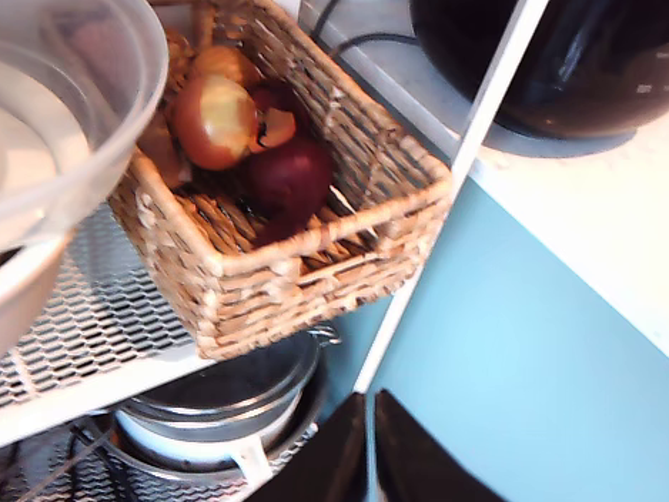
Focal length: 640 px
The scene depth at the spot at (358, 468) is 11 cm.
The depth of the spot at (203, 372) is 65 cm.
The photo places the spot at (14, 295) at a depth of 33 cm.
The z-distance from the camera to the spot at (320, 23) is 65 cm.
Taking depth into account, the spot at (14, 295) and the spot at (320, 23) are 43 cm apart.
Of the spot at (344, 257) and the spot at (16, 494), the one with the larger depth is the spot at (16, 494).
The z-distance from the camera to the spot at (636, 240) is 48 cm.
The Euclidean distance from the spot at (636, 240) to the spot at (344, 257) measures 22 cm.
